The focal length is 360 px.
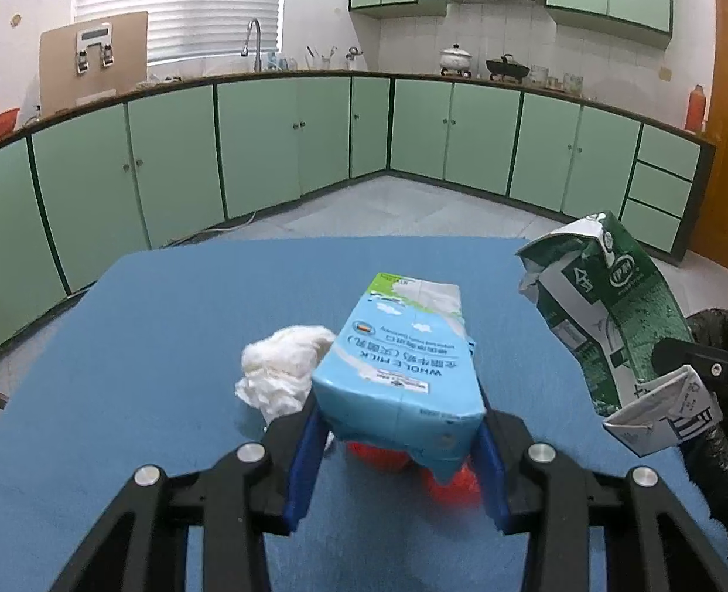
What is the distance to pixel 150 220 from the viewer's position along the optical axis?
1390 mm

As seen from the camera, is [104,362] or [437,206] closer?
[104,362]

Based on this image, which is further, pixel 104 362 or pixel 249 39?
pixel 249 39

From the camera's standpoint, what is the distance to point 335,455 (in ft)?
0.661

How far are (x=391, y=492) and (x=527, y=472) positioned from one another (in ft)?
0.431

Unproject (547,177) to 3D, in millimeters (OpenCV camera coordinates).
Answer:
(1097, -726, 1893)

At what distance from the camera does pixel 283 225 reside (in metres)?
1.804

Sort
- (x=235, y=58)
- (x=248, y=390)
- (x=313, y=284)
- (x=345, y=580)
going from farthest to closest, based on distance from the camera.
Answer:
1. (x=235, y=58)
2. (x=313, y=284)
3. (x=248, y=390)
4. (x=345, y=580)

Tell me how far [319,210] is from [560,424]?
1912mm

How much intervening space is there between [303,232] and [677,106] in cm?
257.2

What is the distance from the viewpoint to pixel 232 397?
23.8 centimetres

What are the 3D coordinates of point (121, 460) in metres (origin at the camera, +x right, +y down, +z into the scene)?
(-0.165, 0.108, 0.182)

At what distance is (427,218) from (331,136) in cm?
80.0

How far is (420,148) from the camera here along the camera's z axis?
7.784 feet

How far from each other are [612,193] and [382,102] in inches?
64.62

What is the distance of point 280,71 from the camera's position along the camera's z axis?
1578mm

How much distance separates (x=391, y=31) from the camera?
2573mm

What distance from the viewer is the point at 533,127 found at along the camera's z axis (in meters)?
1.810

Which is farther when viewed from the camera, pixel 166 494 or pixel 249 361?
pixel 249 361

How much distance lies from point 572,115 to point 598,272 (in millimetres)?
2079

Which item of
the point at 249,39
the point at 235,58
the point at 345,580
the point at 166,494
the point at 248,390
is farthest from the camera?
the point at 249,39

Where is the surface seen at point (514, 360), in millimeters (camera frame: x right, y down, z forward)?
(118, 51, 263)

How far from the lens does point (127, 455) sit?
0.613ft
